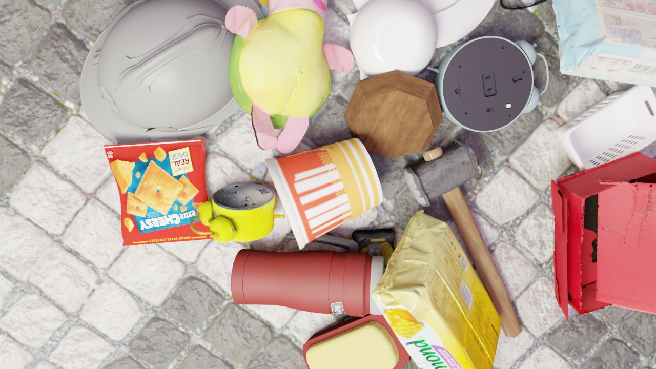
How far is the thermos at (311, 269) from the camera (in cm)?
64.2
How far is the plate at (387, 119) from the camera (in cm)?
61.7
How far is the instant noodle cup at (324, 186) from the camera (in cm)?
61.6
